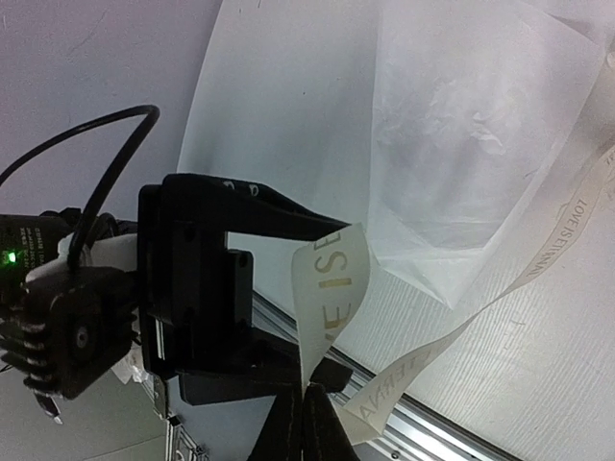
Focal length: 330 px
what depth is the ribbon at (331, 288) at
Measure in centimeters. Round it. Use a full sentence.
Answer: The ribbon at (331, 288) lies at roughly 10 centimeters from the camera.
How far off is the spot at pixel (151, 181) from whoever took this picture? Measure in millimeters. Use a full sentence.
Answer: The spot at pixel (151, 181) has a depth from the camera of 717 millimeters.
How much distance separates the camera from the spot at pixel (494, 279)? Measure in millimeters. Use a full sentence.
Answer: Relative to the camera, the spot at pixel (494, 279) sits at a depth of 307 millimeters.
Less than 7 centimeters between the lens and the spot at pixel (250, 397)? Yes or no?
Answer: No
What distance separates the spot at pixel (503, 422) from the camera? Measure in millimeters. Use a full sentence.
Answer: The distance between the lens and the spot at pixel (503, 422) is 287 millimeters.
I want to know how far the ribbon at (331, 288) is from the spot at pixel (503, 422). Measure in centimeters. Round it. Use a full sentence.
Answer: Going straight from the ribbon at (331, 288) to the spot at pixel (503, 422) covers 35 centimeters.
